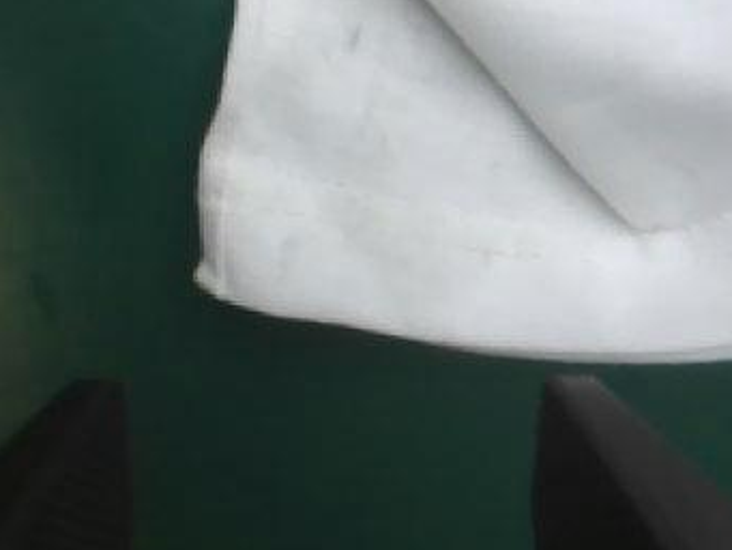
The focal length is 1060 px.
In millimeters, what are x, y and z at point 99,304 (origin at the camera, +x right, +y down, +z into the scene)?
(-41, 4, 165)

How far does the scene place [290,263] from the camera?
162 millimetres

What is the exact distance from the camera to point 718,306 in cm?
17.0

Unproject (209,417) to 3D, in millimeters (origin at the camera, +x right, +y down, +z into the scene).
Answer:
(-25, 23, 173)

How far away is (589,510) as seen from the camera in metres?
0.103

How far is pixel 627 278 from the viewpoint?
0.553 feet

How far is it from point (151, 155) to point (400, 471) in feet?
0.216

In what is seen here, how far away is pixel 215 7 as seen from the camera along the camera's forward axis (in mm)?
153

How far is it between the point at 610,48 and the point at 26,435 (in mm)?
100

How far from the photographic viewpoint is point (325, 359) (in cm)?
17.1

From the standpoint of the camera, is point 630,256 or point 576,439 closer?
point 576,439

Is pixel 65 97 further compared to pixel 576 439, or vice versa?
pixel 65 97

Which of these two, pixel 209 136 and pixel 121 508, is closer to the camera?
pixel 121 508

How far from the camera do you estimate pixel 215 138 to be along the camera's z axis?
0.510 feet

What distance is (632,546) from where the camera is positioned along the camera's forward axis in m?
0.092

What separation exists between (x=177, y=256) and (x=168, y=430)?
1.15 inches

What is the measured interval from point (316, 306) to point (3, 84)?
58 mm

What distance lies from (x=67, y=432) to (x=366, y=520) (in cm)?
8.8

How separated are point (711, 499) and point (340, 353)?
0.085 meters

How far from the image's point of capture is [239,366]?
0.558ft

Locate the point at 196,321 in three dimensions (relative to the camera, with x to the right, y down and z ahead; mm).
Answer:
(-27, 7, 167)
